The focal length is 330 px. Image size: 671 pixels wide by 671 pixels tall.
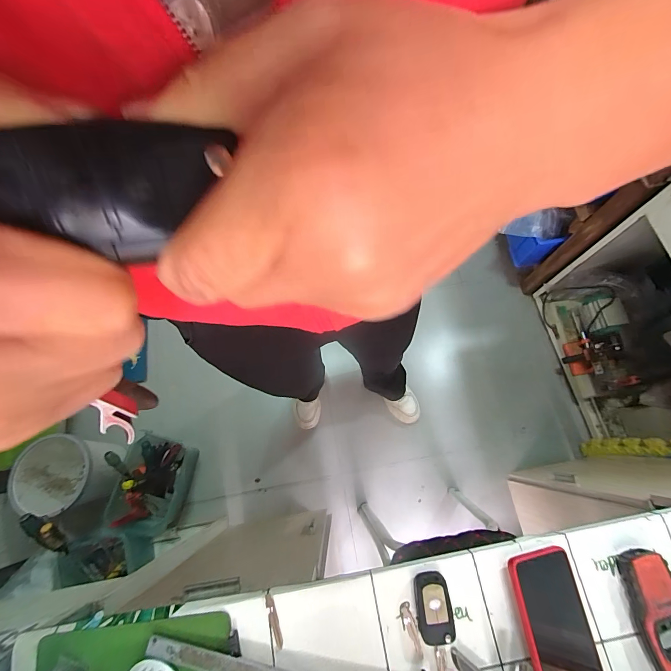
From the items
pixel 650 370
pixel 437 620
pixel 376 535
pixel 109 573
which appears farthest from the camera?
pixel 650 370

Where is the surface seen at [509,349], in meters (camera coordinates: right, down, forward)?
(0.679, 0.056, 1.297)

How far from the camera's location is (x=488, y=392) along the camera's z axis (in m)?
1.25

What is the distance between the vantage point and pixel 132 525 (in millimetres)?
942

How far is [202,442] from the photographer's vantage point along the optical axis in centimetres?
106.0

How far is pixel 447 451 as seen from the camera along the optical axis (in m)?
1.13

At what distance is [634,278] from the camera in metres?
1.12

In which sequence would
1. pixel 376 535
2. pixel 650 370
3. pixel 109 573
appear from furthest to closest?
pixel 650 370, pixel 109 573, pixel 376 535

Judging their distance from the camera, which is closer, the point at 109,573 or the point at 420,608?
the point at 420,608

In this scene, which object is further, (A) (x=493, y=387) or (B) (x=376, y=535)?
(A) (x=493, y=387)

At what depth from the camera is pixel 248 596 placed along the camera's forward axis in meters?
0.38

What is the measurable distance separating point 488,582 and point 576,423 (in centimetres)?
96.4

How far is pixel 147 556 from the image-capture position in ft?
2.98

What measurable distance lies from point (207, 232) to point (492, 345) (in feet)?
4.61

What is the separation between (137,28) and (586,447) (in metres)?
1.35

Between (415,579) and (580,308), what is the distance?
110.1 cm

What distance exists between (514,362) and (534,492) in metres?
0.53

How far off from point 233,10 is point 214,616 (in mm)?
502

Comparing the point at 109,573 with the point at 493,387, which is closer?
the point at 109,573

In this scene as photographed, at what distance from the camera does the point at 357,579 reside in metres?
0.38

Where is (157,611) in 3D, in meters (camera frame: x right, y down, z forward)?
(-0.201, 0.313, 0.376)

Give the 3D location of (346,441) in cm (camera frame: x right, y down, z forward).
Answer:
(3.8, 35.4, 111.2)

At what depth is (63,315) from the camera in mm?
77
